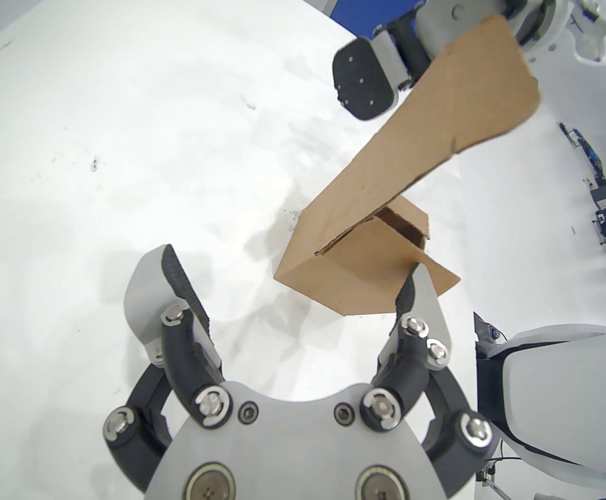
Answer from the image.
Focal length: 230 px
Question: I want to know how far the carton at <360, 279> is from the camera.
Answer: About 147 millimetres.

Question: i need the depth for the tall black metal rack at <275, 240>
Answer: I'd need a view that shows the tall black metal rack, and this one doesn't.

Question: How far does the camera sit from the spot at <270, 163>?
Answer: About 230 millimetres.

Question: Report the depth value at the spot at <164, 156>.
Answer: About 187 millimetres.

